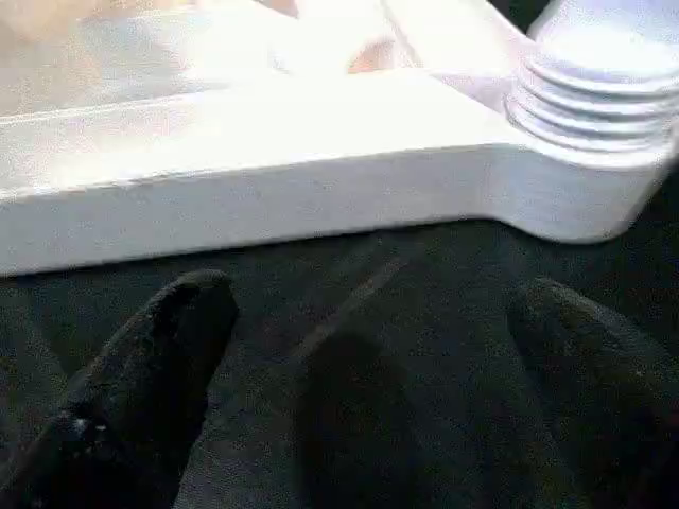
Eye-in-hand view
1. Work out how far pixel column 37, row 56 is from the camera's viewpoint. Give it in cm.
I'd estimate 27.1 cm.
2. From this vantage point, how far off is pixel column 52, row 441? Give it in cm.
Pixel column 52, row 441 sits about 5.6 cm away.
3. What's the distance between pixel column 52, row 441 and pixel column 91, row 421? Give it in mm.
I'd say 5 mm.
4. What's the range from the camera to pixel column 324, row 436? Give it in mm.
118 mm from the camera.
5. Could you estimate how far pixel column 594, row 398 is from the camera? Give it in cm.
The depth is 6.8 cm.
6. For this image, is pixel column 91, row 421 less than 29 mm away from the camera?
No
